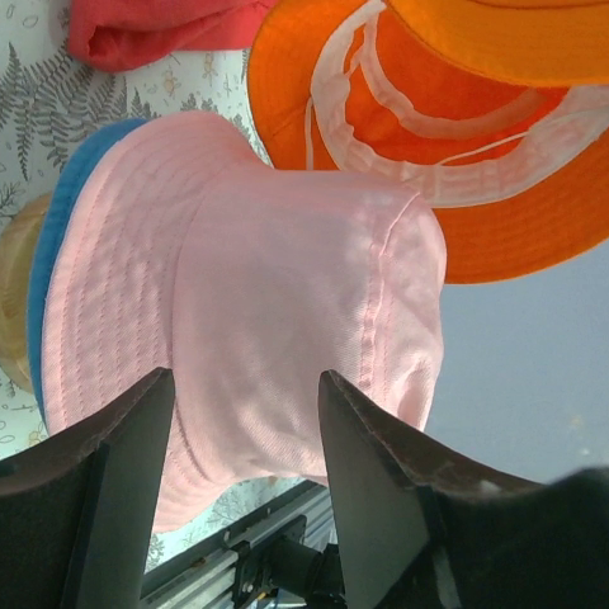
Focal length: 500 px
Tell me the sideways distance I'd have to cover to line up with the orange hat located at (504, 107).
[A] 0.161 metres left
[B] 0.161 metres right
[B] 0.161 metres right
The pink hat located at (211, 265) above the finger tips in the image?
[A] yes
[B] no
[A] yes
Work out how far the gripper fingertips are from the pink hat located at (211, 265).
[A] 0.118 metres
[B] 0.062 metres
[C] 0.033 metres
[B] 0.062 metres
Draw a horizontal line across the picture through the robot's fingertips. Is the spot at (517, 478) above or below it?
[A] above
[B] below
[B] below
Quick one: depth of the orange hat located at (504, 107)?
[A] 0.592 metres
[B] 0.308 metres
[B] 0.308 metres
